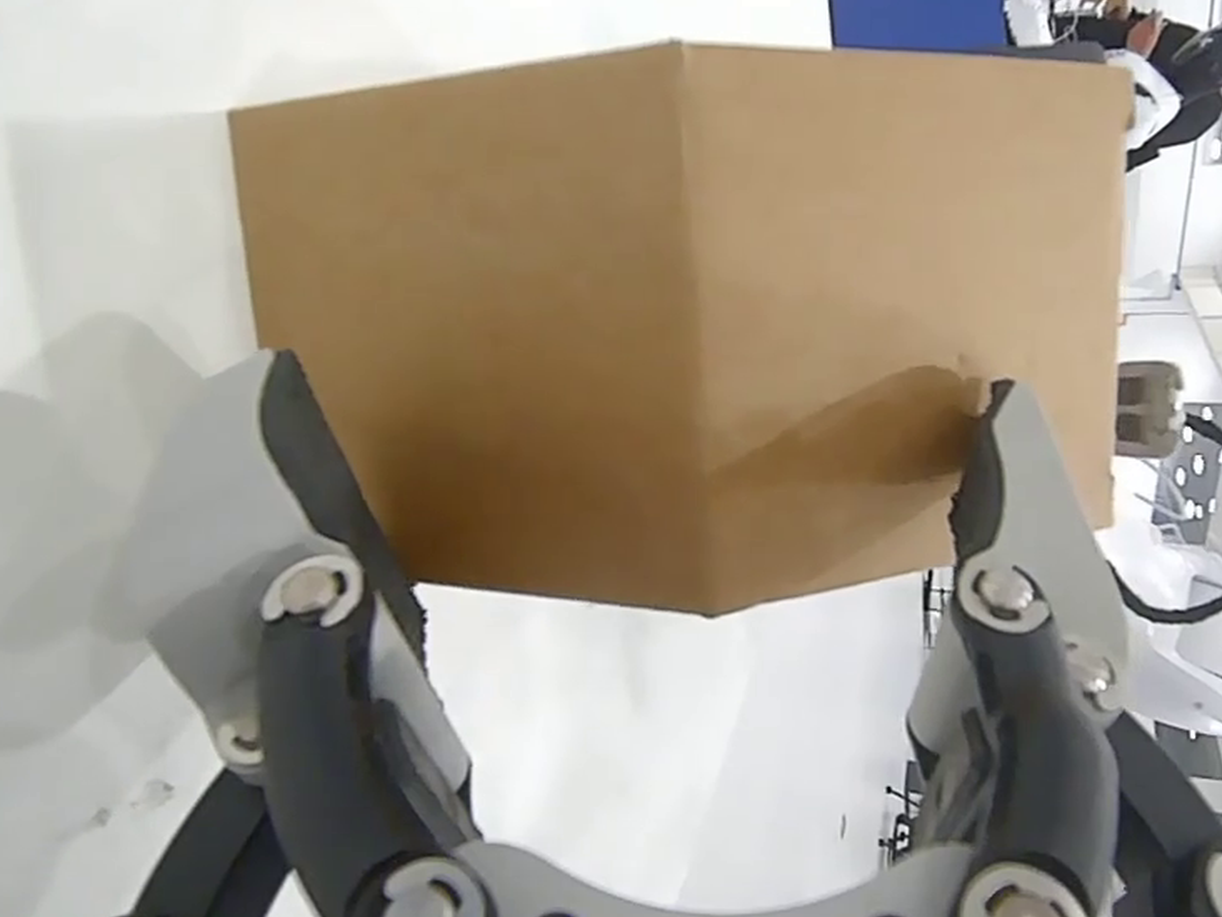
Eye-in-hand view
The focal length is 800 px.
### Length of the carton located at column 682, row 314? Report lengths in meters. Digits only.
0.147

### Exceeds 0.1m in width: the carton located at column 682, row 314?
No

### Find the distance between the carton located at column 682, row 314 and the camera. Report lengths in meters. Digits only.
0.104

